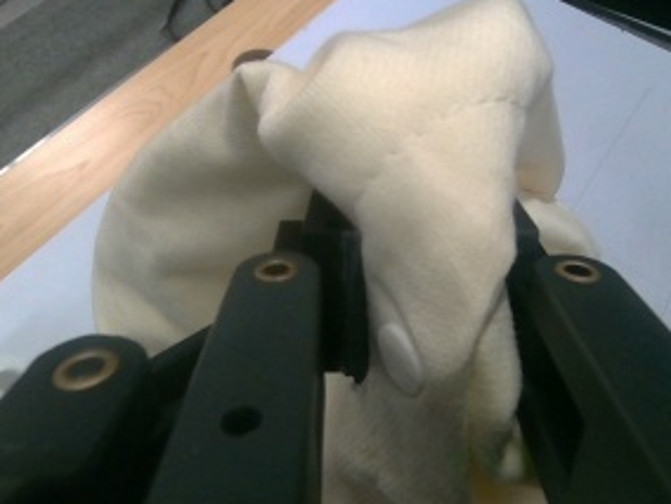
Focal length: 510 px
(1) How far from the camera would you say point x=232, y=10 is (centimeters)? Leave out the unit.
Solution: 53.0
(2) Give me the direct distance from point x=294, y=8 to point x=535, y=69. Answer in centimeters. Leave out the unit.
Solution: 50.4
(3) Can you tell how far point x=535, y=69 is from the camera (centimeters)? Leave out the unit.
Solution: 8.5
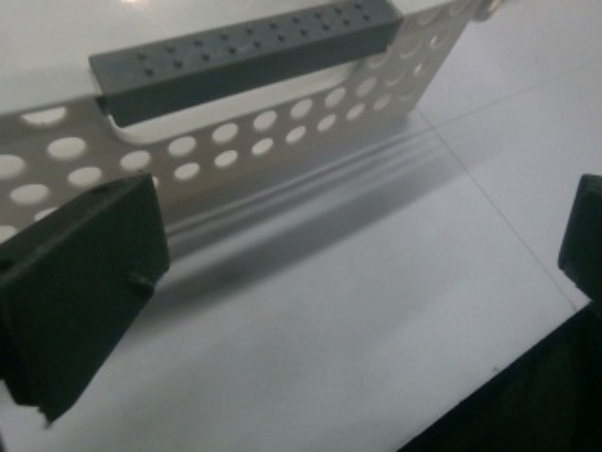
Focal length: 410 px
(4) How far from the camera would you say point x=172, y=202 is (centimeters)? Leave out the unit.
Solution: 16.4
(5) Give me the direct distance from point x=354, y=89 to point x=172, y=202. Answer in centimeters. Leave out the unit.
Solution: 8.3
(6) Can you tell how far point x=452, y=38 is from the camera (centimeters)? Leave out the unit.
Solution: 15.5
